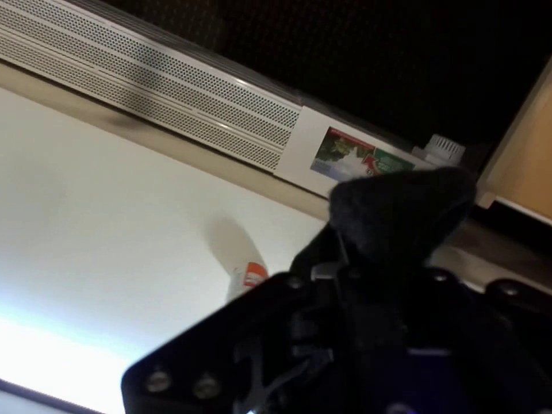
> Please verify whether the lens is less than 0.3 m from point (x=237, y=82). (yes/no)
No
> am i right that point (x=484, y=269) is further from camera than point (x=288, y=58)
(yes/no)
No
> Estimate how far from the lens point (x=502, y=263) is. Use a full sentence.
From the viewpoint of this photo, point (x=502, y=263) is 0.879 m away.
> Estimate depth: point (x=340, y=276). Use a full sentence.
The picture puts point (x=340, y=276) at a depth of 0.126 m.
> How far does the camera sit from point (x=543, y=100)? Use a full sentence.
The distance between the lens and point (x=543, y=100) is 0.572 m.
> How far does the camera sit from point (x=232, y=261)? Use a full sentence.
The camera sees point (x=232, y=261) at a depth of 0.568 m.
